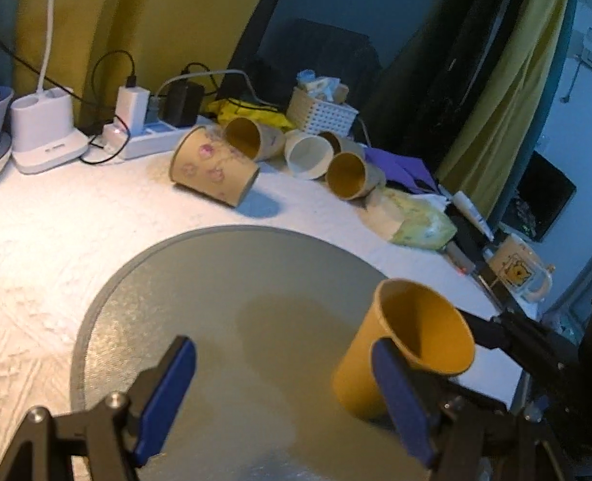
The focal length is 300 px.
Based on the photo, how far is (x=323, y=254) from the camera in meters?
0.308

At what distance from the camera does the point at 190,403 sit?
0.143 metres

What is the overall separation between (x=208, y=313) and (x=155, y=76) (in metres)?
0.360

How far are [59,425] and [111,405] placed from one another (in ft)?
0.067

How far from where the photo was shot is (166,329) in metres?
0.175

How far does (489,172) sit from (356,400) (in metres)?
1.153

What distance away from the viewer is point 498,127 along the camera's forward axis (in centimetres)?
89.1

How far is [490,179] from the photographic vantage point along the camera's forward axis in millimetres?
989

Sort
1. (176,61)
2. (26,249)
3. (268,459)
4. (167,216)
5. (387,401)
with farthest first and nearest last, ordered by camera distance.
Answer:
(176,61) > (167,216) > (26,249) > (268,459) > (387,401)

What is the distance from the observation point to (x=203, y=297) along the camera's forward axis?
209 millimetres

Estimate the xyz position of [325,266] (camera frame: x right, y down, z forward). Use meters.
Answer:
(0.030, 0.026, 0.295)

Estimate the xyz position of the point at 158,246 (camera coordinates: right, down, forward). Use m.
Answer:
(-0.117, 0.003, 0.232)

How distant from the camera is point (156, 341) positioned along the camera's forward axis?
165 mm

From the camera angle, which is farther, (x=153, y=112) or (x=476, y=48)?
(x=476, y=48)

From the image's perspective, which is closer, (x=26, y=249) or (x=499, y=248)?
(x=26, y=249)

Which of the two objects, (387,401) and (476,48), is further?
(476,48)

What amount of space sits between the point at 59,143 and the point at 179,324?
0.988ft

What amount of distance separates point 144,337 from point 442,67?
1250 mm

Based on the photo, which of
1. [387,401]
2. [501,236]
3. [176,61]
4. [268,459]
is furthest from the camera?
[501,236]

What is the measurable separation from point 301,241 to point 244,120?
0.209 m

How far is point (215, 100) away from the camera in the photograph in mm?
479

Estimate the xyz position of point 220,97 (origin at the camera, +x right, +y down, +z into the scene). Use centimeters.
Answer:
(-13.3, -26.0, 47.9)

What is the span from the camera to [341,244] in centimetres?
34.8
